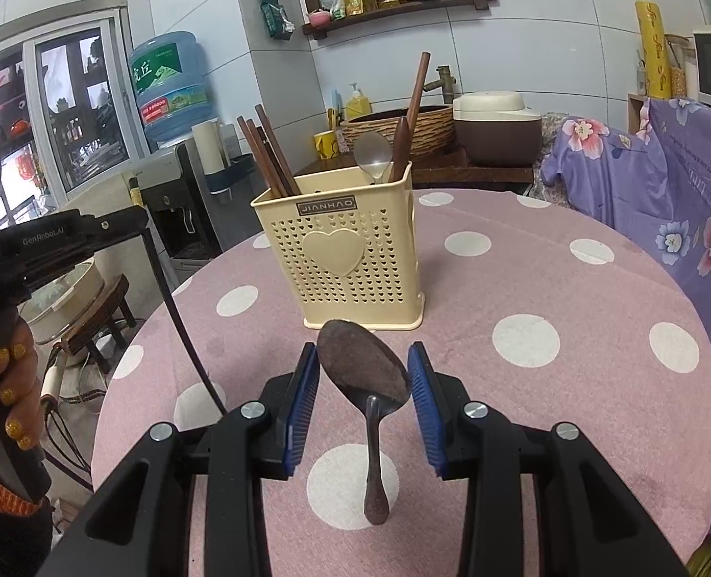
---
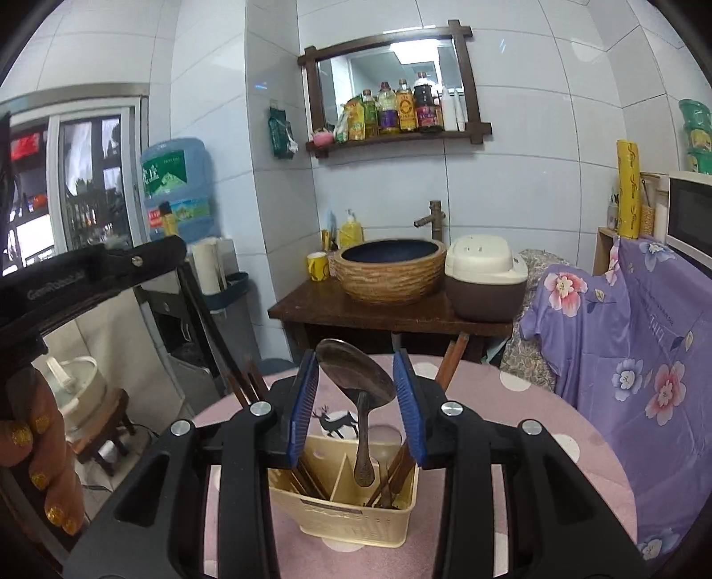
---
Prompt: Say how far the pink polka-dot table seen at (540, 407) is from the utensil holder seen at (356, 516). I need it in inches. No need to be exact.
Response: 15 inches

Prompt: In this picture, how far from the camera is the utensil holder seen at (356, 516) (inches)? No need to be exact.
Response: 7 inches

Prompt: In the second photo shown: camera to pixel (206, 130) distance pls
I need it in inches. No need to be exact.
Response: 32 inches

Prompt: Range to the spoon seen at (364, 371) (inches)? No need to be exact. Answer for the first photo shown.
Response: 4 inches

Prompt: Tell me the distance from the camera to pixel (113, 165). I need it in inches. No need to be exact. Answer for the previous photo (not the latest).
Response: 35 inches

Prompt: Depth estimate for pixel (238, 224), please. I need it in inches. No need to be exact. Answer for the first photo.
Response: 42 inches

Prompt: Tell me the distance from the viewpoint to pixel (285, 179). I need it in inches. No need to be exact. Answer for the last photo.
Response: 39 inches

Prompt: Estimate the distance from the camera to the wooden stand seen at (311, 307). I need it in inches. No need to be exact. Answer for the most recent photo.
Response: 36 inches

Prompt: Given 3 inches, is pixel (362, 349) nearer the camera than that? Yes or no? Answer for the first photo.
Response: no

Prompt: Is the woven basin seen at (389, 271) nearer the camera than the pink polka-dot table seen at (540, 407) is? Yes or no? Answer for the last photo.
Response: no

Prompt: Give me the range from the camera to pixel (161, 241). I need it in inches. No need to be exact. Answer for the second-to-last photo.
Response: 42 inches

